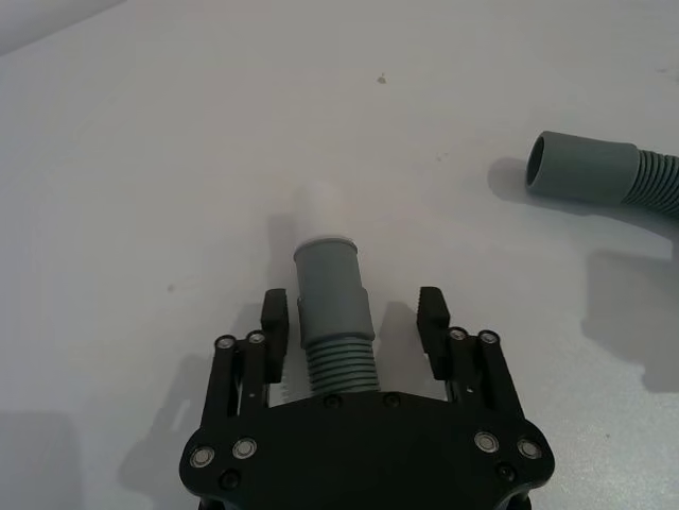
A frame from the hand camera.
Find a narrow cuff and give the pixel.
(327, 271)
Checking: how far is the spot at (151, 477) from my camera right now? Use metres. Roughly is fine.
~0.14 m
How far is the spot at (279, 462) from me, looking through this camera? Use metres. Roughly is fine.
~0.10 m
